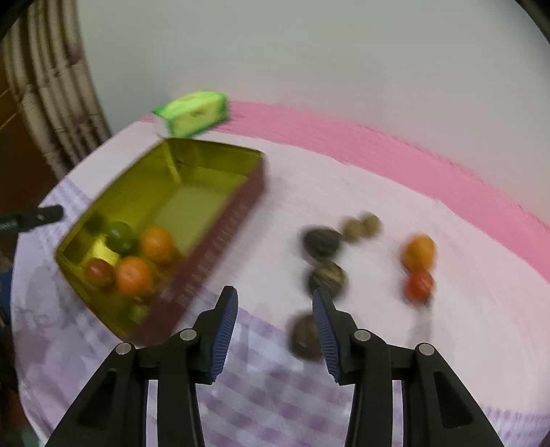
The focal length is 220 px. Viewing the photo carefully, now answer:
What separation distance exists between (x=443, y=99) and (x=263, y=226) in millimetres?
381

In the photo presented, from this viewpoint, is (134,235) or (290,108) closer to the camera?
(134,235)

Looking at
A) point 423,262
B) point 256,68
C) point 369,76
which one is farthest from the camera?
point 256,68

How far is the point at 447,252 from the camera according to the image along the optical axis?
20.7 cm

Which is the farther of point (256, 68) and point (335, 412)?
point (256, 68)

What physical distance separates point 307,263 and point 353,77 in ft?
1.161

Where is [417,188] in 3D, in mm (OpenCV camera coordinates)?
(211, -55, 281)

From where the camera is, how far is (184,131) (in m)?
0.368

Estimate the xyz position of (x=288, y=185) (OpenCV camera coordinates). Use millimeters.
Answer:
(18, -49, 286)

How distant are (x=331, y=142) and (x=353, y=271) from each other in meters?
0.237

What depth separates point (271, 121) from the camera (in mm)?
410

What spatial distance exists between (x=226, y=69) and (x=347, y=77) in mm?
286

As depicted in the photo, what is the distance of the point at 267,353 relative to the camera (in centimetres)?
15.9

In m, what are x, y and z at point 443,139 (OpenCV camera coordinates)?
(0.317, -0.162, 0.313)

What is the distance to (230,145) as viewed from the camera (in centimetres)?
26.5

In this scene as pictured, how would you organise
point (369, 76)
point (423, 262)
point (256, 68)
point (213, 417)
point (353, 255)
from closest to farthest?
point (213, 417) → point (423, 262) → point (353, 255) → point (369, 76) → point (256, 68)

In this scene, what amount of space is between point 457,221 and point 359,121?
10.45 inches

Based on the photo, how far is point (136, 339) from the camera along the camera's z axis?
123 mm

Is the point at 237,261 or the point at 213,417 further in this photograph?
the point at 237,261

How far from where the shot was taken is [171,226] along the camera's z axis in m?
0.247

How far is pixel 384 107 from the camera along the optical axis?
344 mm

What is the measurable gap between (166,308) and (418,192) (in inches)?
13.29

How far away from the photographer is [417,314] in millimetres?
169
